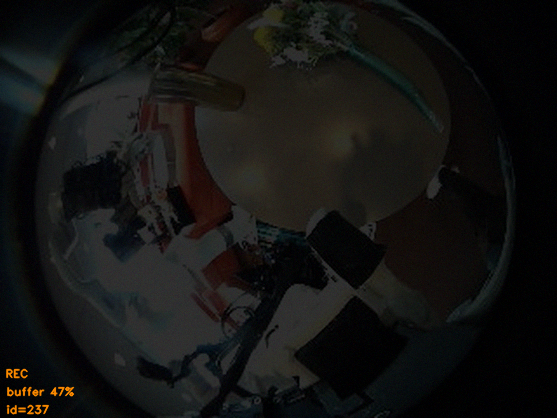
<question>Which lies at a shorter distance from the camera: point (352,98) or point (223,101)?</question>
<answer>Point (352,98).</answer>
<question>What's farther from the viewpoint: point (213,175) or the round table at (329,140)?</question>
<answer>Point (213,175).</answer>
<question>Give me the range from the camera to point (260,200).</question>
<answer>43.5 cm.</answer>
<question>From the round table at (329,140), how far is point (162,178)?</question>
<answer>239.6 cm.</answer>
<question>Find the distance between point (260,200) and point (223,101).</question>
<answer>33.4 cm.</answer>
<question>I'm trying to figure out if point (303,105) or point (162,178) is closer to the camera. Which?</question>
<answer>Point (303,105).</answer>
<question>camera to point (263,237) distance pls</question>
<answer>58.7 cm.</answer>
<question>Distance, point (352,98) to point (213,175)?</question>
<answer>54.9 cm.</answer>
